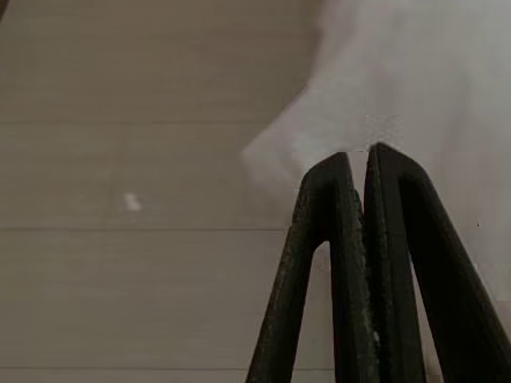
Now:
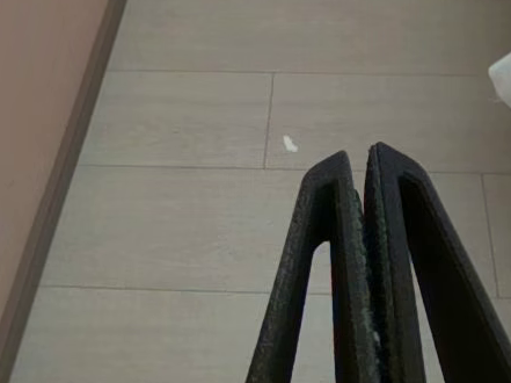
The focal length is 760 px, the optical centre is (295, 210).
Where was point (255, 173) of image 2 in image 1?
[94, 234]
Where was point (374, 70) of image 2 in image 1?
[235, 116]
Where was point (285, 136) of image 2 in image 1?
[129, 194]
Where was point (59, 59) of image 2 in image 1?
out of view
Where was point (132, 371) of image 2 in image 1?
out of view
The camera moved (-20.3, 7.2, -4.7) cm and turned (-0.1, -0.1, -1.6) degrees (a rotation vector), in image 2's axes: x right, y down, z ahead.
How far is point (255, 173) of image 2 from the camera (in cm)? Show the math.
In image 1: (94, 234)
Lens distortion: small
Corrected for the turn = (94, 234) rotated by (0.1, 0.1, 1.6) degrees = (95, 227)
Parallax in x = 95 - 255 = -160 px
Pixels from centre = 95 - 295 = -200 px
Depth = (focal length · move right - pixels from centre · move ahead) / parallax = (760 · (-20.3) - (-200) · (-4.7)) / (-160) = (-15428 - 940) / (-160) = -16368 / (-160) = 102.3 cm
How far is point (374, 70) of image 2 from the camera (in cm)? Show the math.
In image 1: (235, 116)
Lens distortion: small
Corrected for the turn = (235, 116) rotated by (0.1, 0.1, 1.6) degrees = (239, 113)
Parallax in x = 239 - 374 = -135 px
Pixels from centre = 239 - 295 = -56 px
Depth = (focal length · move right - pixels from centre · move ahead) / parallax = (760 · (-20.3) - (-56) · (-4.7)) / (-135) = (-15428 - 263.2) / (-135) = -15691.2 / (-135) = 116.2 cm
